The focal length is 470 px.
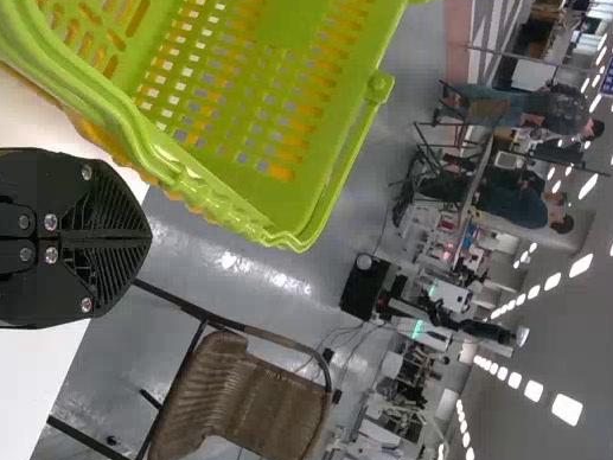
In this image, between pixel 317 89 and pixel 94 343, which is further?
pixel 94 343

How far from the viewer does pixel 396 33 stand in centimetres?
330.2

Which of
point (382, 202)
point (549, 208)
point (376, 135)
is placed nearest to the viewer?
point (376, 135)

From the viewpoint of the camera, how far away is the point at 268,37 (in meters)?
0.36

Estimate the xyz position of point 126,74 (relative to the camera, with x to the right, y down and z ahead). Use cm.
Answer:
(-14.3, -12.4, 36.6)

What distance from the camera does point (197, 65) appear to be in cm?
36.4

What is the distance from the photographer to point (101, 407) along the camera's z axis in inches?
66.77

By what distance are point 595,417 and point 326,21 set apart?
575.7 cm

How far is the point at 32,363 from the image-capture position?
424 mm

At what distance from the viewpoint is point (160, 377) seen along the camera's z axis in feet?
6.48

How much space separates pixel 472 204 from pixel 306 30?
17.551 ft

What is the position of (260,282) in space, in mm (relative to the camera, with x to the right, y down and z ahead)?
(-259, 296, 2605)

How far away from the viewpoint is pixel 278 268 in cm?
276.7

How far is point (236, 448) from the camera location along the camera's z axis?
3.30 m

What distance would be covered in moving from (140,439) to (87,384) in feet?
1.72

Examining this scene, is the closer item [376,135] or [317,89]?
[317,89]

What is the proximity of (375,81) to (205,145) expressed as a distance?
0.431ft

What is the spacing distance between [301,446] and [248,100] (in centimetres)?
156.7

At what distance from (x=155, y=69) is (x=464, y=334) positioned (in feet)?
13.56

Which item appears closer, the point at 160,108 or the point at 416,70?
the point at 160,108

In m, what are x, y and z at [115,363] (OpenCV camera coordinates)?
(-0.706, 0.495, 1.691)

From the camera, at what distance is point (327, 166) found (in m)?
0.33

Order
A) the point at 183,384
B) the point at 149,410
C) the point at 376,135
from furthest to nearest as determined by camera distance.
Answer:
1. the point at 376,135
2. the point at 149,410
3. the point at 183,384
